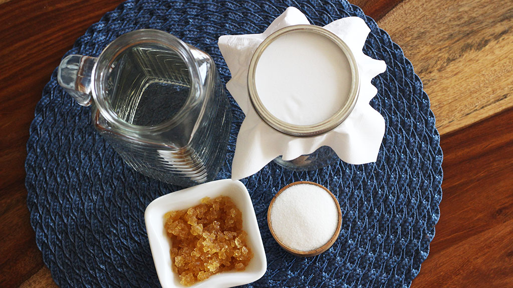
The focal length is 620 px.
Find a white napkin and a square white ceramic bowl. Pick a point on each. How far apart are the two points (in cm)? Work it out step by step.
White napkin: at (276, 142), depth ≈ 47.2 cm
Square white ceramic bowl: at (193, 200), depth ≈ 55.2 cm
Gap in the image plane ≈ 8.8 cm
Depth gap = 55.2 - 47.2 = 8.0 cm
Distance = √(gap in the image plane² + depth gap²) = √(8.8² + 8.0²) = 11.9 cm
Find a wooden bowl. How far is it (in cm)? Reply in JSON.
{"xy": [310, 251], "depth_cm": 54.4}
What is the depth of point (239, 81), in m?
0.488
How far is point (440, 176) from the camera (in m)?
0.590
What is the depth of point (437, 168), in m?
0.590
